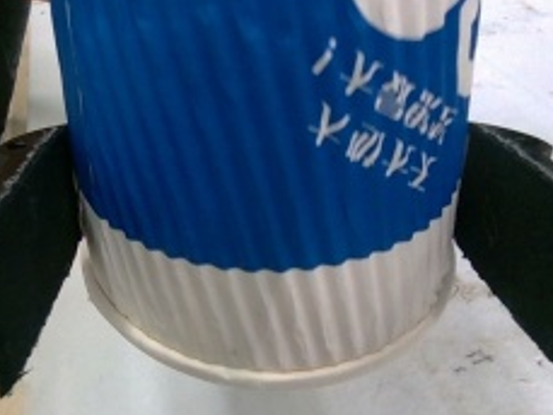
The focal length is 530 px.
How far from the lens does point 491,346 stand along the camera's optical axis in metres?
0.20

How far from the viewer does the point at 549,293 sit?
0.273 feet

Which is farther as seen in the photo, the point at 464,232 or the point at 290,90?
the point at 464,232

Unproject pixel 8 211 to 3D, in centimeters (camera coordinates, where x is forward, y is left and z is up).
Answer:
(7.4, 4.0, -0.1)

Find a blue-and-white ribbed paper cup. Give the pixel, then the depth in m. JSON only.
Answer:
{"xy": [257, 78], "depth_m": 0.069}

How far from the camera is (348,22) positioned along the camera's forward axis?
2.68 inches

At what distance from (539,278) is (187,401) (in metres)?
0.14

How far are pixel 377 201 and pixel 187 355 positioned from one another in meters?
0.05

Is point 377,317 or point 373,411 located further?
point 373,411

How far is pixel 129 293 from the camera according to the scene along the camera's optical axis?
0.09m

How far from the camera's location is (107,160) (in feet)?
0.27

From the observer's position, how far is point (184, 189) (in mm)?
77

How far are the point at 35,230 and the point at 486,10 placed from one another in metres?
0.42

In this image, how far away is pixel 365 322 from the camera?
0.10 m

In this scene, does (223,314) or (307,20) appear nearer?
(307,20)

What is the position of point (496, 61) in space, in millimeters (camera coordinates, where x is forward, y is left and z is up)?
(358, -144, 97)

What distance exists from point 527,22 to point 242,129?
0.40 metres

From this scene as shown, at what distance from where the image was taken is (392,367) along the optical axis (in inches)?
7.76
